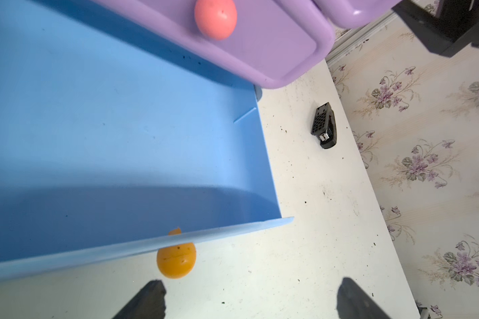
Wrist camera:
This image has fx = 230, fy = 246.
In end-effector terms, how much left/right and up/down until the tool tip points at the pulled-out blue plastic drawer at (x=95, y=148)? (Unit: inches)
Left 4.1 inches and up 1.1 inches.

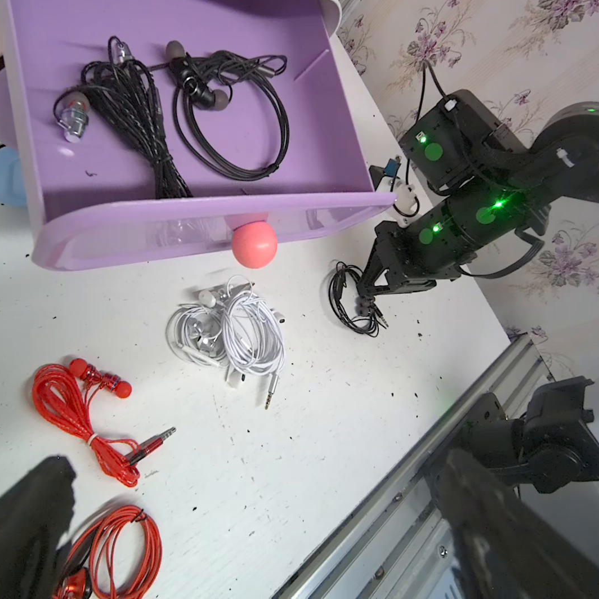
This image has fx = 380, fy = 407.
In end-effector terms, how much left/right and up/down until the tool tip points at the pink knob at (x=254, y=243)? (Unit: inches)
Left 0.0 inches and up 0.3 inches.

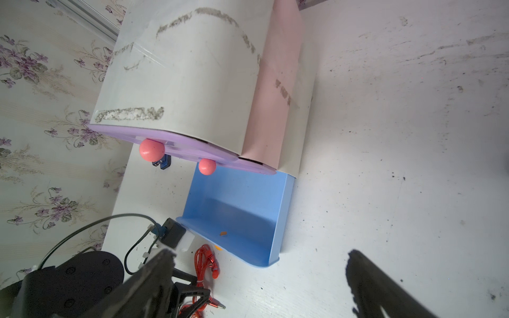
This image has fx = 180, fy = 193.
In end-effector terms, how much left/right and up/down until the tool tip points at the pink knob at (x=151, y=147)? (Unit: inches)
Left 4.1 inches and up 0.7 inches.

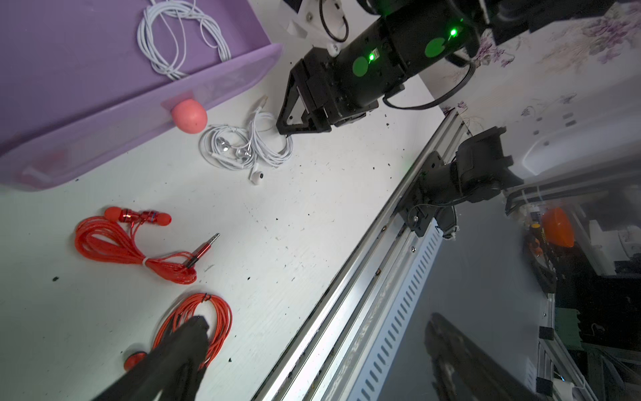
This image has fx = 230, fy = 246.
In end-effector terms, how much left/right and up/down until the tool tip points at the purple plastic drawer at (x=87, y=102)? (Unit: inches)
Left 6.3 inches and up 2.9 inches.

